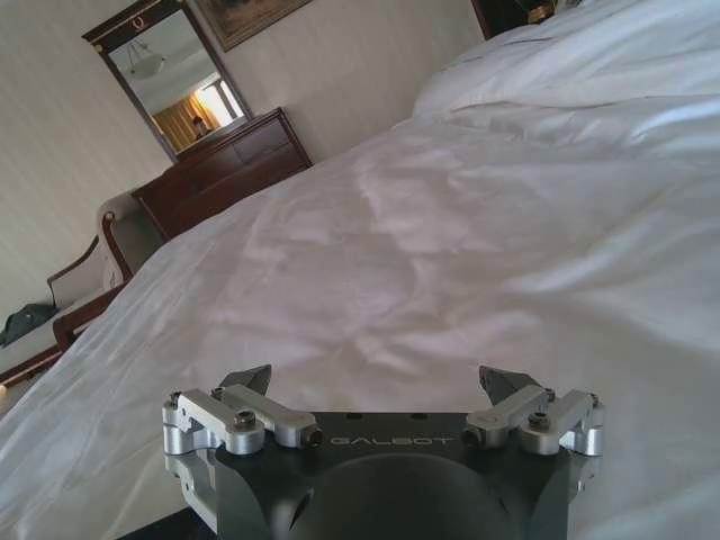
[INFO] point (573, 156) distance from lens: 510 millimetres
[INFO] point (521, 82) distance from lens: 798 millimetres
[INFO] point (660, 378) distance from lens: 220 millimetres
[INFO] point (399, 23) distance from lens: 3167 millimetres
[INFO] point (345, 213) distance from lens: 758 millimetres
